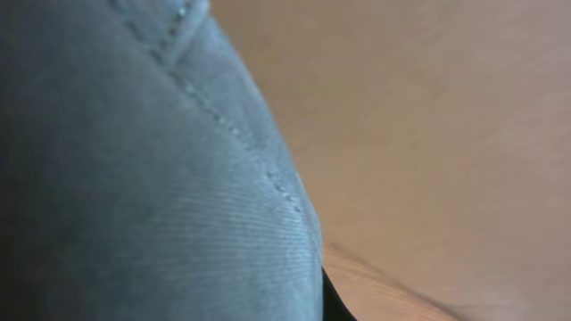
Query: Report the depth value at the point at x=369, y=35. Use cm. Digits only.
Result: 18.6
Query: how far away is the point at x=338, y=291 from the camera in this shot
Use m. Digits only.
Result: 0.415
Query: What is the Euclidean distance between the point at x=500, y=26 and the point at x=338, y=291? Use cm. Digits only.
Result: 36.7
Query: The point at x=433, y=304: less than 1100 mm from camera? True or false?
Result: True.
